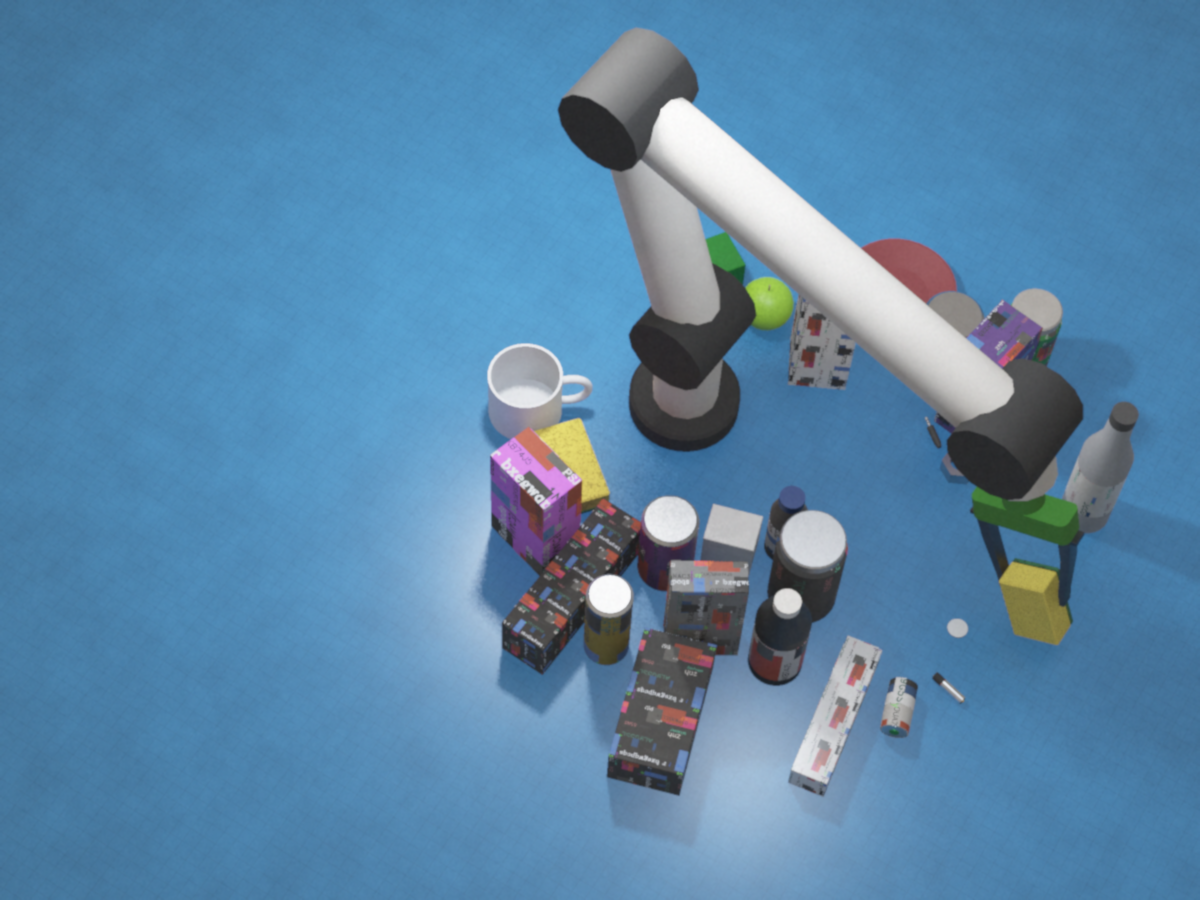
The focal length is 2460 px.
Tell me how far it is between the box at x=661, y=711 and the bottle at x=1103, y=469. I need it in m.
About 0.58 meters.
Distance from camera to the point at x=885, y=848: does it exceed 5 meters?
No.
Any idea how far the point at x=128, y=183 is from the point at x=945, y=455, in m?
About 1.09 meters.
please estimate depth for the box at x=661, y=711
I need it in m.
About 2.73 meters.
